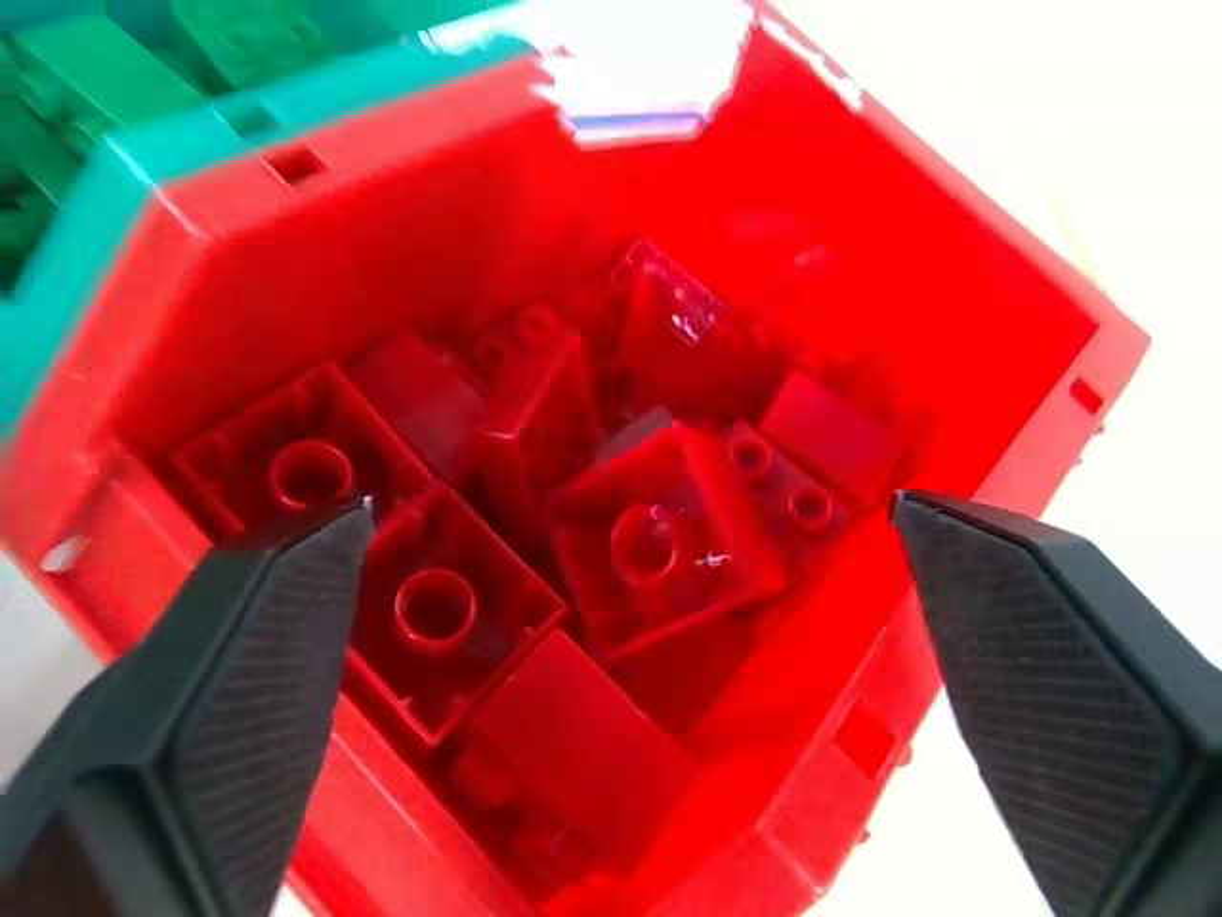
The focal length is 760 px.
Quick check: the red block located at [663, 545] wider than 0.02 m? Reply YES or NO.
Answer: YES
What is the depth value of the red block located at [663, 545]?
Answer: I'd say 142 mm.
